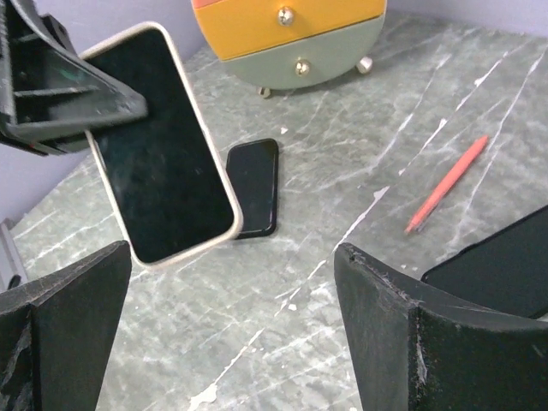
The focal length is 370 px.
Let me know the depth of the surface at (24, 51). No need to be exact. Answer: 22 cm from the camera.
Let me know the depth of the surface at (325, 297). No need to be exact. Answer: 40 cm from the camera.
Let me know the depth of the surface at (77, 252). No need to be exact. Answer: 56 cm from the camera.
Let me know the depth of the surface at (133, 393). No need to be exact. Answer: 41 cm from the camera.
